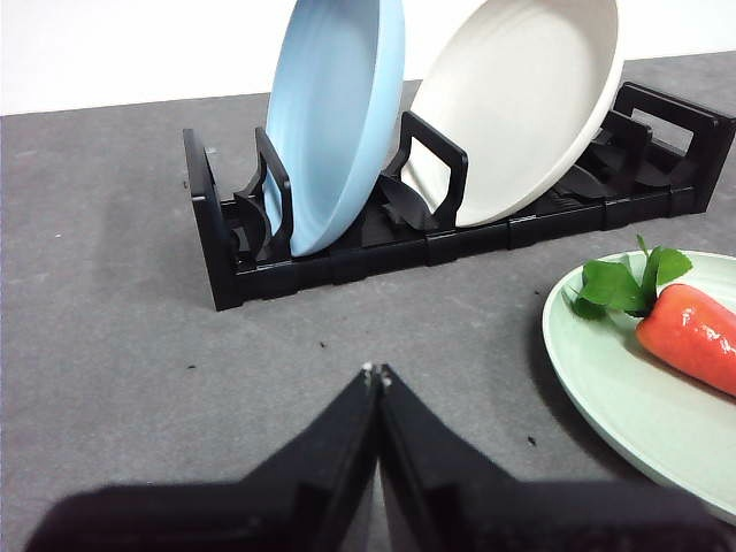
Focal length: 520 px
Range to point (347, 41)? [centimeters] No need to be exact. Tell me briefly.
The distance between the lens and point (347, 41) is 34 centimeters.

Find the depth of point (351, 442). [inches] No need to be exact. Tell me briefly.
The camera is separated from point (351, 442) by 4 inches.

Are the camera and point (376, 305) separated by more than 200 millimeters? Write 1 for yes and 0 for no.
1

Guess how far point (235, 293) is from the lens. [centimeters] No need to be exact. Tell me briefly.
From the viewpoint of this photo, point (235, 293) is 32 centimeters away.

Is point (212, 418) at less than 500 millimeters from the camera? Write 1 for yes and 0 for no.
1

